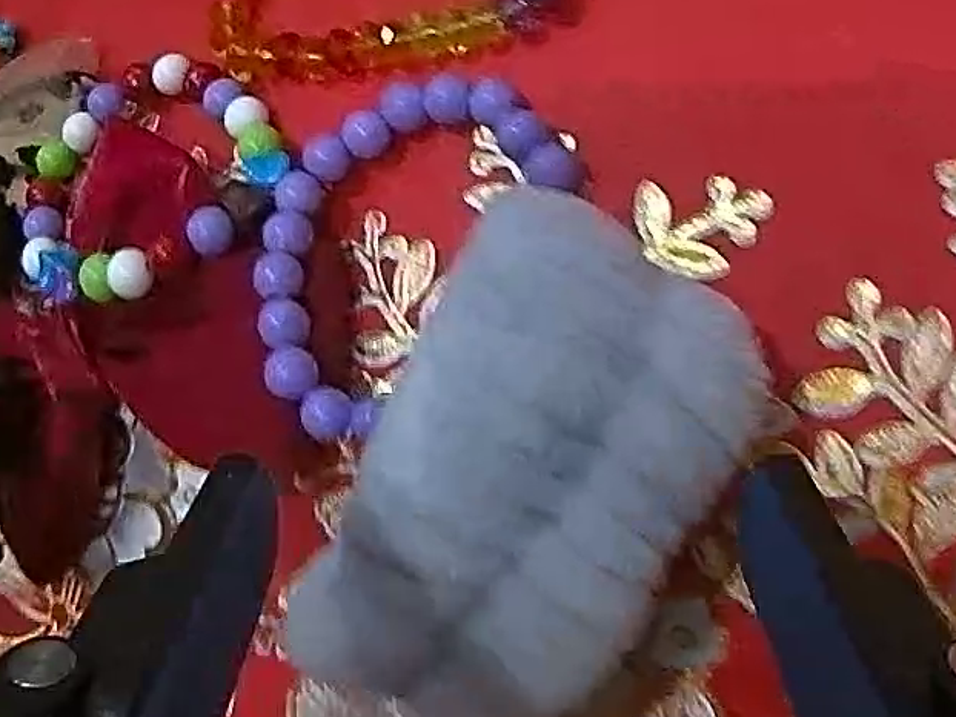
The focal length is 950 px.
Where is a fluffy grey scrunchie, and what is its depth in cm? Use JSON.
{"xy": [574, 409], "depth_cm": 12.1}
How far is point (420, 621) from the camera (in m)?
0.12
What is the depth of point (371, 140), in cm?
17.9
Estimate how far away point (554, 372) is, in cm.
12.1
